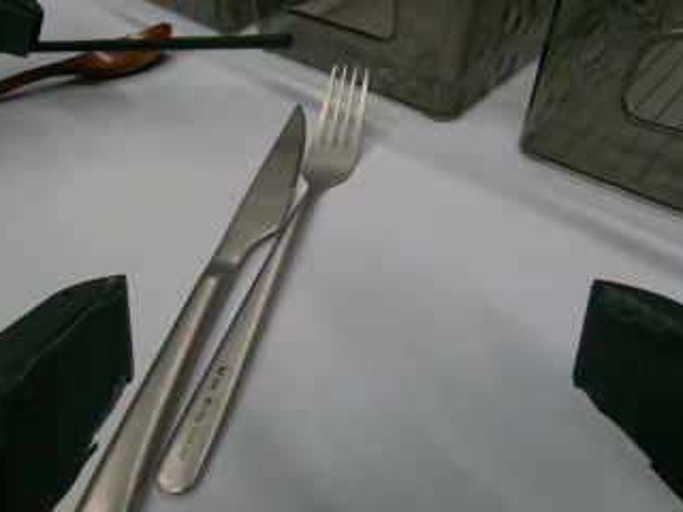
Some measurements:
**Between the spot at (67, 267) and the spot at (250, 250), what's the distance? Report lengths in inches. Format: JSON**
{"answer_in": 3.1}

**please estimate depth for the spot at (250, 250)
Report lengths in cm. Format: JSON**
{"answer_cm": 18.1}

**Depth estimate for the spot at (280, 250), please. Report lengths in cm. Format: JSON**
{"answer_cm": 17.8}

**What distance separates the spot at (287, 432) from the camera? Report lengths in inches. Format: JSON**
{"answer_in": 5.3}

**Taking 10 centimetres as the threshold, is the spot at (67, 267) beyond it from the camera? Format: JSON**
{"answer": true}

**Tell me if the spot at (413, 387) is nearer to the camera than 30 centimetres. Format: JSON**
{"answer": true}

